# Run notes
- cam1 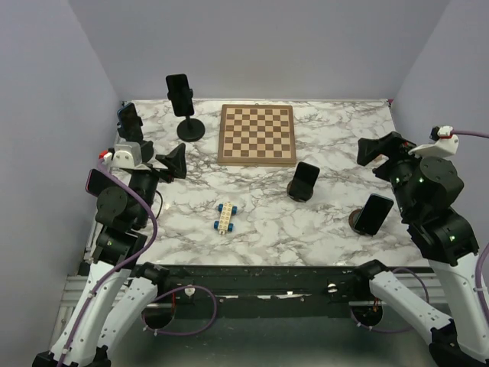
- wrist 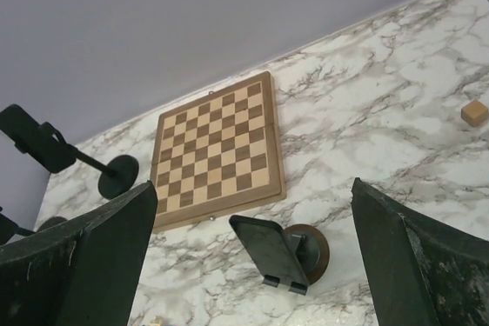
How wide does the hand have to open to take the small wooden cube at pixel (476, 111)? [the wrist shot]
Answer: 0.036 m.
